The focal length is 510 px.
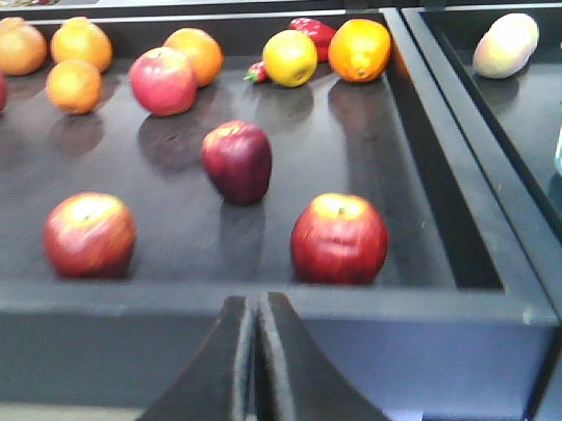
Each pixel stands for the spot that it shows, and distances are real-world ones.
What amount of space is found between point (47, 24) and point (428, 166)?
77.6cm

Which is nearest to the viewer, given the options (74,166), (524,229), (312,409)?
(312,409)

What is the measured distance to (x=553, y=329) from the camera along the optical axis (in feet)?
1.056

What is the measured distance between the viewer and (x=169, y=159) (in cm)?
64.3

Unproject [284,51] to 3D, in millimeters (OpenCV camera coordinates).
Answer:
(5, -239, 771)

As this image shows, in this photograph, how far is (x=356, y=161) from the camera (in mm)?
623

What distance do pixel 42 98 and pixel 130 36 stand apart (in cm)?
21.8

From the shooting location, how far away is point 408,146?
64.7cm

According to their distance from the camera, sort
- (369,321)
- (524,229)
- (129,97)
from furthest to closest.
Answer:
1. (129,97)
2. (524,229)
3. (369,321)

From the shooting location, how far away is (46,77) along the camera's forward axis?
90.2 centimetres

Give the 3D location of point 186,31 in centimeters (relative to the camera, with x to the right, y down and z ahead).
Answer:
(-14.8, -28.2, 80.1)

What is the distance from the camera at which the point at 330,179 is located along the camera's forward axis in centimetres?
59.0

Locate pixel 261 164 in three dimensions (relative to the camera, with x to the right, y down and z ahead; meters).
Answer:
(-0.020, -0.047, 0.520)

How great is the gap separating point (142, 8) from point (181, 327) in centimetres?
85.2

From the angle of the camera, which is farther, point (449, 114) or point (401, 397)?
point (449, 114)

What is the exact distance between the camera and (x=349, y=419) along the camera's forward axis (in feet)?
0.235

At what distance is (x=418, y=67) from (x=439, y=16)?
0.271 metres

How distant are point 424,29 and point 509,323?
611 mm

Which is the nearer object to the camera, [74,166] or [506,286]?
[506,286]

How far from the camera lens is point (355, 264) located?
0.394m

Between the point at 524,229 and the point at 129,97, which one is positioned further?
the point at 129,97

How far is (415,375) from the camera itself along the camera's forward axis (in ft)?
1.153

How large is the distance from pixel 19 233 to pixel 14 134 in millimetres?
255
